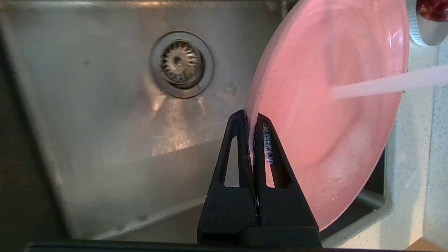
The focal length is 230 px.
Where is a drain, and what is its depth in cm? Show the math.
Pixel: (181, 63)
Edge pixels: (182, 32), (182, 97)
Size in pixels = 97 - 32 = 65 px
True size ≈ 11.9 cm
Depth = focal length · true size / size in pixels = 230 · 11.9 / 65 = 42.1 cm
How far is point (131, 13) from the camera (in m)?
0.368
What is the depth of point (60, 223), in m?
0.344
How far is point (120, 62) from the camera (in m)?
0.375
